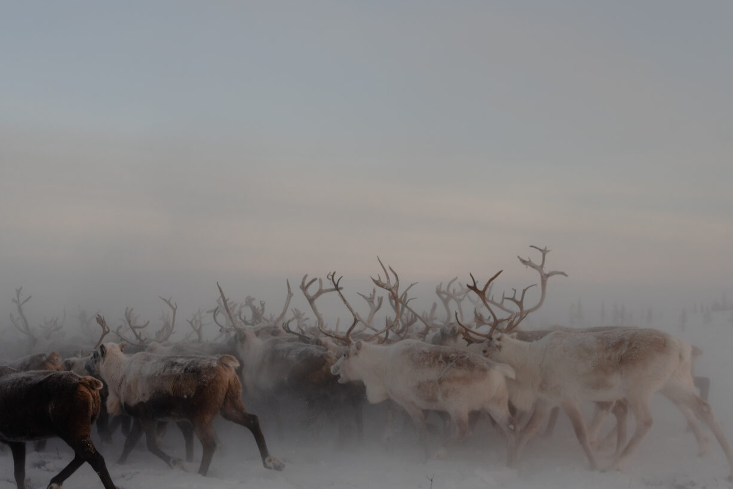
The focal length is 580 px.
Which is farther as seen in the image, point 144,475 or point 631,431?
point 631,431

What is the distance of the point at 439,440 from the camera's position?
848cm

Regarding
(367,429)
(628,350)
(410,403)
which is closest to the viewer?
(628,350)

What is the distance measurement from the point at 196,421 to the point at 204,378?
53 centimetres

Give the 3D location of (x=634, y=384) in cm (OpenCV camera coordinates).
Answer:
(296, 156, 656)

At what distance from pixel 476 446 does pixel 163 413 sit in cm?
431

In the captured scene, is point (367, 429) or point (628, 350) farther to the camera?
point (367, 429)

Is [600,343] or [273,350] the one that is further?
[273,350]

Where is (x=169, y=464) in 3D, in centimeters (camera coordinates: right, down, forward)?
(-250, 279, 715)

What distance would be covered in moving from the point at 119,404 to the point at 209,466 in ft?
5.61

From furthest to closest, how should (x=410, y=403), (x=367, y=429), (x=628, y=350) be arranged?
(x=367, y=429)
(x=410, y=403)
(x=628, y=350)

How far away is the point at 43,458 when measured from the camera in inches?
305

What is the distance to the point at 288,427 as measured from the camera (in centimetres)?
965

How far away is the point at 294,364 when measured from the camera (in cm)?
899

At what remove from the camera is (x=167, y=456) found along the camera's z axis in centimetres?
714

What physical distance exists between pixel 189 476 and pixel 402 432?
3450 mm

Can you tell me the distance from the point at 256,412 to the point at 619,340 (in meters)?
5.83

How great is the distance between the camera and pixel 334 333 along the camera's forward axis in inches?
405

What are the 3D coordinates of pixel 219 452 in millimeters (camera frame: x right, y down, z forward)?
(-2068, 2942, 7977)

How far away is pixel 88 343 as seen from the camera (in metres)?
16.3

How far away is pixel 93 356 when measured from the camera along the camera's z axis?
25.5 ft

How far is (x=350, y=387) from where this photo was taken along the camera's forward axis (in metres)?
8.98

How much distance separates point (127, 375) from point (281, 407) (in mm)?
2910
